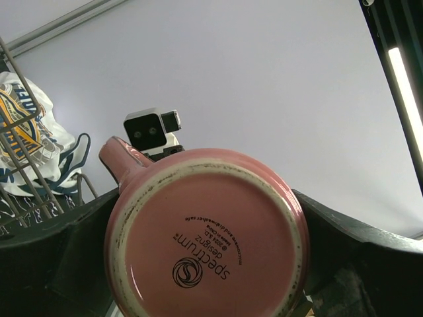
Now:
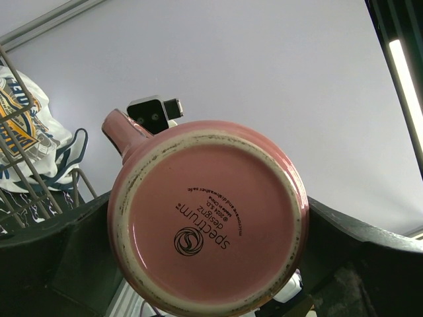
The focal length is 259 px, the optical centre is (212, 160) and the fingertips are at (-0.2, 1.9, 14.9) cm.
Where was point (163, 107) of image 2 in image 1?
[161, 120]
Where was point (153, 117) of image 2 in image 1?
[150, 131]
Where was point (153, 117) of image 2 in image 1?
[151, 131]
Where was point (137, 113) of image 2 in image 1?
[135, 128]
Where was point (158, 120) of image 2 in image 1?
[155, 133]
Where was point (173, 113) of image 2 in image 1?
[171, 126]
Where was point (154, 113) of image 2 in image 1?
[152, 127]
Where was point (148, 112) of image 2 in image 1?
[145, 126]
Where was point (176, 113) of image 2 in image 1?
[174, 125]
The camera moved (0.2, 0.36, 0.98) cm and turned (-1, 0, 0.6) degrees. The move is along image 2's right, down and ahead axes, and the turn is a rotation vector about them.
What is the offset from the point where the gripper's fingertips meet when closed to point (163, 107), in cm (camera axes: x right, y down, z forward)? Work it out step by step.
Same point in image 1: (161, 120)
Lens distortion: small
Corrected for the turn = (161, 120) rotated by (1, 0, -0.6) degrees = (160, 116)
Parallax in y = 116 − 107 = 9 px, too small to triangulate
Estimated depth ≈ 30.0 cm
Right of the camera = (x − centre x) × depth / focal length = (163 − 212) × 30.0 / 259 = -5.7 cm
Down from the camera = (y − centre y) × depth / focal length = (107 − 160) × 30.0 / 259 = -6.1 cm
From the fingertips = (right, down, depth) − fingertips = (-5.7, -6.1, 30.0) − (-0.2, 1.9, 14.9) = (-5.5, -8.0, 15.1) cm
Between the fingers? no
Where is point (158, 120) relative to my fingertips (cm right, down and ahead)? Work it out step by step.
Same point in image 1: (155, 133)
Lens distortion: small
Corrected for the turn = (155, 133) rotated by (1, 0, -0.6) degrees = (155, 129)
Parallax in y = 129 − 120 = 9 px, too small to triangulate
Estimated depth ≈ 30.3 cm
Right of the camera = (x − centre x) × depth / focal length = (158 − 212) × 30.3 / 259 = -6.3 cm
Down from the camera = (y − centre y) × depth / focal length = (120 − 160) × 30.3 / 259 = -4.7 cm
From the fingertips = (right, down, depth) − fingertips = (-6.3, -4.7, 30.3) − (-0.2, 1.9, 14.9) = (-6.1, -6.6, 15.4) cm
Between the fingers? no
